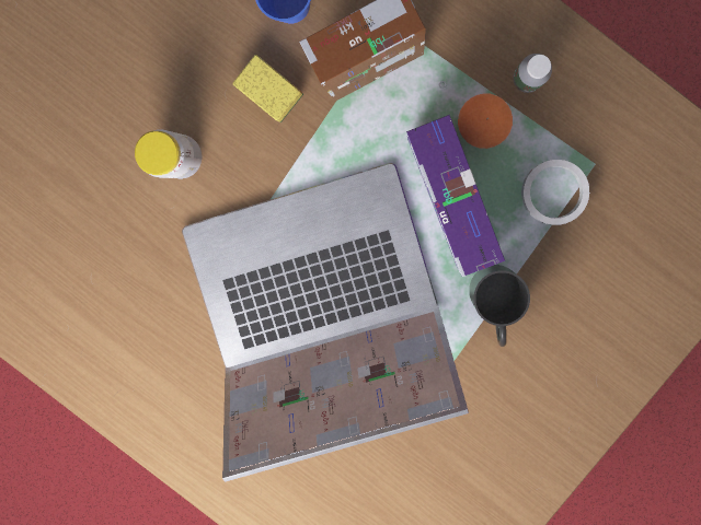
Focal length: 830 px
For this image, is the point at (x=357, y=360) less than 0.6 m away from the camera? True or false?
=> False.
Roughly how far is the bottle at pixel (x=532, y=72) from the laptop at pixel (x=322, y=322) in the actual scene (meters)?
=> About 0.47 m.
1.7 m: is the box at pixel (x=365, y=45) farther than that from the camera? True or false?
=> False.
